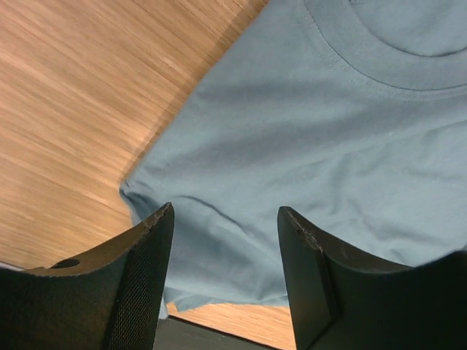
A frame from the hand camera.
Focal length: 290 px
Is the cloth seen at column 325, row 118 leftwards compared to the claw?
Nope.
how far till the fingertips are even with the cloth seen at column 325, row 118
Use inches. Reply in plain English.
The axial distance from the jaws to the cloth seen at column 325, row 118 is 3 in.
